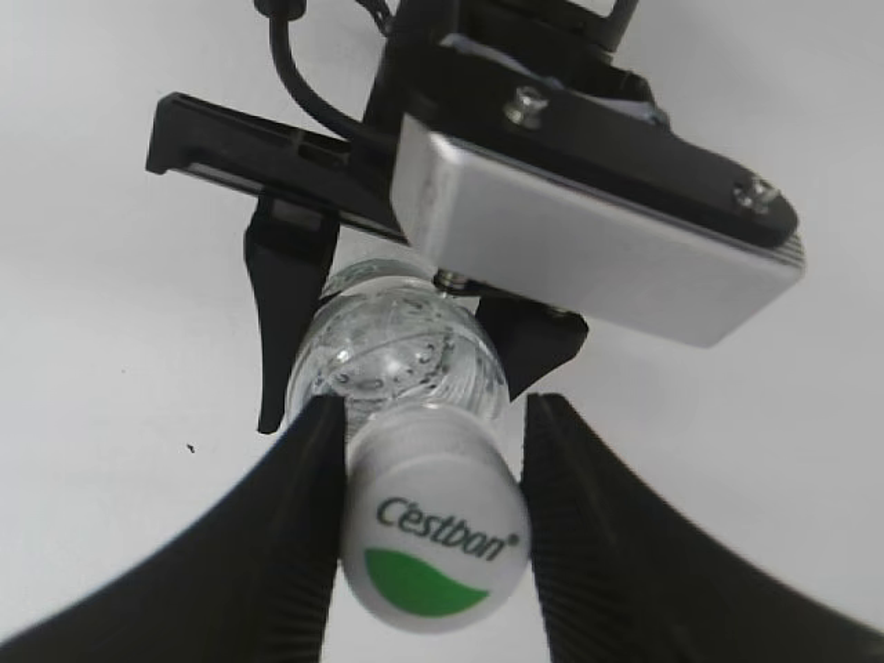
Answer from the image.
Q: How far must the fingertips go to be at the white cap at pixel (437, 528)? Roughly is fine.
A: 2 cm.
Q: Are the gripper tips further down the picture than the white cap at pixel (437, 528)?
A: No.
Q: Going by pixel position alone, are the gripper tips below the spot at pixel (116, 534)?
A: No.
